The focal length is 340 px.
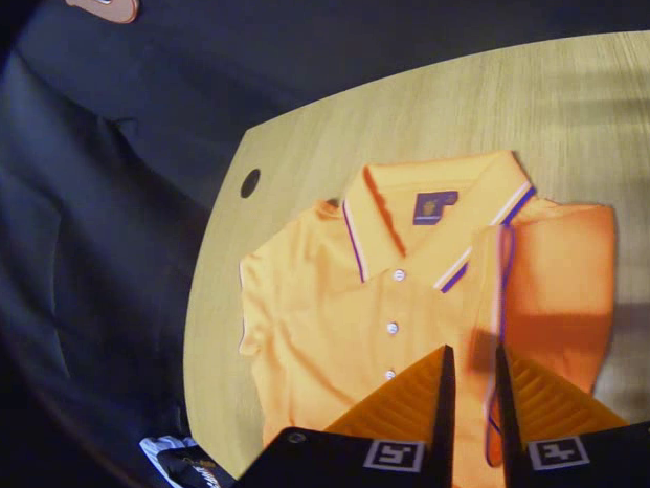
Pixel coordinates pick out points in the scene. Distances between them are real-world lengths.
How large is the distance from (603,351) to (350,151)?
31.9 centimetres

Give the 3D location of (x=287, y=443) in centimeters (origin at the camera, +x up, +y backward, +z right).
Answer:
(-6.0, -7.8, -1.7)

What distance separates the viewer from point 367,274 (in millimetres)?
273

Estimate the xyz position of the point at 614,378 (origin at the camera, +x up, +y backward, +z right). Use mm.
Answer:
(-96, -125, 149)

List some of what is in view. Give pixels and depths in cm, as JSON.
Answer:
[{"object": "orange polo shirt", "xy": [379, 305], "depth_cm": 25.5}]

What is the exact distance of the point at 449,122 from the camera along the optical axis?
0.884 ft

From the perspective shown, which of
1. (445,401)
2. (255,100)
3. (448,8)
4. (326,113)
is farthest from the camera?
(255,100)

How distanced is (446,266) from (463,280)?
1.8 centimetres

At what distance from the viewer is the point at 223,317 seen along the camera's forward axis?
45.8 centimetres

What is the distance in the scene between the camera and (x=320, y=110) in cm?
44.4

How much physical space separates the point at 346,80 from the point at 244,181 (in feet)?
0.803

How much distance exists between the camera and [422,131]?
11.45 inches

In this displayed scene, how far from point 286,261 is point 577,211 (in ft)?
0.921

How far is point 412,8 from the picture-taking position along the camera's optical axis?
0.759 feet

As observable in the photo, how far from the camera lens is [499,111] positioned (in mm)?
233

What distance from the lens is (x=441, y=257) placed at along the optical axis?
22.7 cm

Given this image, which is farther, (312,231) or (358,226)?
(312,231)

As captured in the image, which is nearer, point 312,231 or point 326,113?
point 312,231
